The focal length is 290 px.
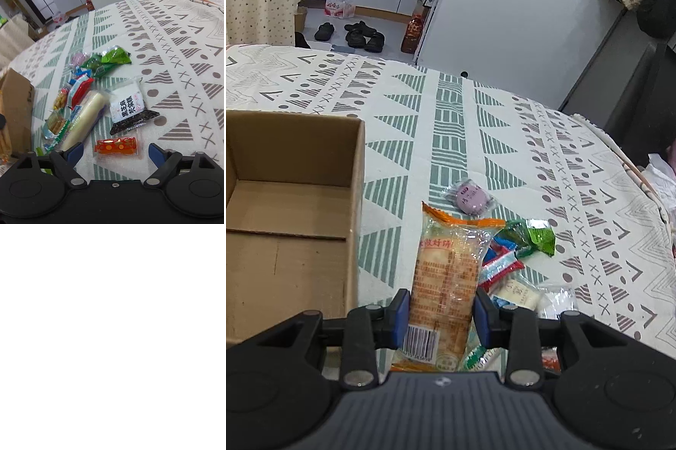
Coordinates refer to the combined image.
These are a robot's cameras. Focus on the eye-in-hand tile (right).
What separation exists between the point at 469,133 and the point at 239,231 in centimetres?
36.6

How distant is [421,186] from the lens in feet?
1.130

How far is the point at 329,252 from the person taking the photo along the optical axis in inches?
9.60

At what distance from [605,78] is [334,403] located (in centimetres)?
162.4

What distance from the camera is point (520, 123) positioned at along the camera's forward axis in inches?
20.82

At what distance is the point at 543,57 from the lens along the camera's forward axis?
1.313 metres

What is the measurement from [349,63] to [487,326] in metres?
0.578

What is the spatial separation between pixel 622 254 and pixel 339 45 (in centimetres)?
185.2

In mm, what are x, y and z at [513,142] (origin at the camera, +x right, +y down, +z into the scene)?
(111, -145, 478)

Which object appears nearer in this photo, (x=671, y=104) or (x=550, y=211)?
(x=550, y=211)

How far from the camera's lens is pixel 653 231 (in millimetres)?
427

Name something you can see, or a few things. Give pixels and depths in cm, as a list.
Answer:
- open cardboard box [254, 217]: 22.9 cm

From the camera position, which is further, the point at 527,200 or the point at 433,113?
the point at 433,113

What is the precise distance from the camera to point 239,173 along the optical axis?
23.8 centimetres

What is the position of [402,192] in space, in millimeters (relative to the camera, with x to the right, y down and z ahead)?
(-57, -38, 327)

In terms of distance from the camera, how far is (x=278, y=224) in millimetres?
235

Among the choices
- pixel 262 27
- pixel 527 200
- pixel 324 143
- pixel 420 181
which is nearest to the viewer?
pixel 324 143

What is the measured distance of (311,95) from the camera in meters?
0.400
